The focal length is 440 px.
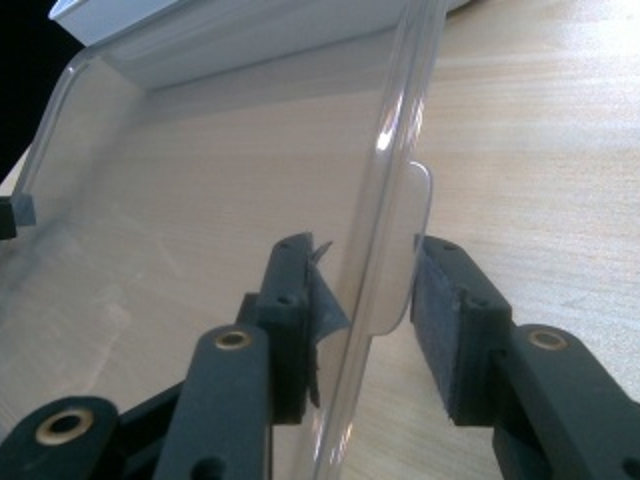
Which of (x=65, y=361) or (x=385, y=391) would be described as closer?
(x=385, y=391)

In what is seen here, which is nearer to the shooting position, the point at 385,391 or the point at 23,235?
the point at 385,391

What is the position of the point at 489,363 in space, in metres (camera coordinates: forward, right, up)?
(0.072, 0.028, -0.021)

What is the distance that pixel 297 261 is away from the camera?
0.296 ft

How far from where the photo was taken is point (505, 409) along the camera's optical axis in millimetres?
69

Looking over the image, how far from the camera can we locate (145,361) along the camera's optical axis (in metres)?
0.19

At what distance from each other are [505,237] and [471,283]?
62 millimetres

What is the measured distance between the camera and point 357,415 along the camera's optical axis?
11.4 cm

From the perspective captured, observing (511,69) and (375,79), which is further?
(375,79)

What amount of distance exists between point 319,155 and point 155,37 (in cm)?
16.0

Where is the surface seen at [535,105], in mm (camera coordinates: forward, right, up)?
(149, 75, 47)

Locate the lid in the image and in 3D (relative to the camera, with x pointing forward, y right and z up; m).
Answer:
(203, 201), at (0.229, -0.061, 0.021)

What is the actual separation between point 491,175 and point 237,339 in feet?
0.36

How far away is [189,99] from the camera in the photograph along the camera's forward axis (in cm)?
29.7

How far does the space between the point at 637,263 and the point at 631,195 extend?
2.1 cm

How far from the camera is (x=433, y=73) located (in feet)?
0.60

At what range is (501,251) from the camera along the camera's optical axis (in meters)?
0.13

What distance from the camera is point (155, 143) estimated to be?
29.3cm
